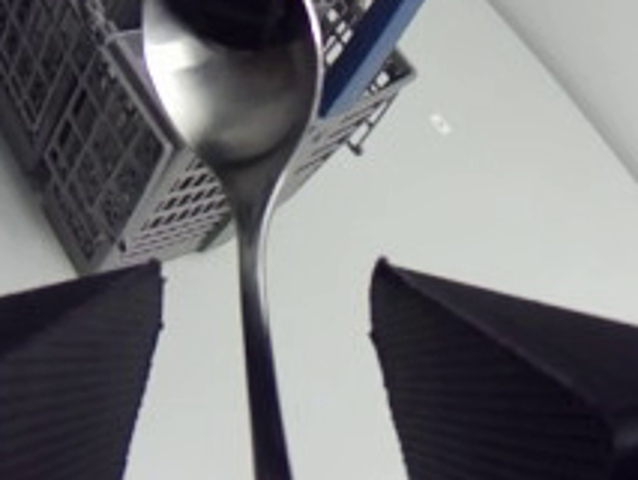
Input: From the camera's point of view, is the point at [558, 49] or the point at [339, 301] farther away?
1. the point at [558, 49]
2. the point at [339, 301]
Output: 1
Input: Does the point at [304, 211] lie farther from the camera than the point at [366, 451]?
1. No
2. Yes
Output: 2
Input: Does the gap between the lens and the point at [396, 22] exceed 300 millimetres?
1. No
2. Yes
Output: 1
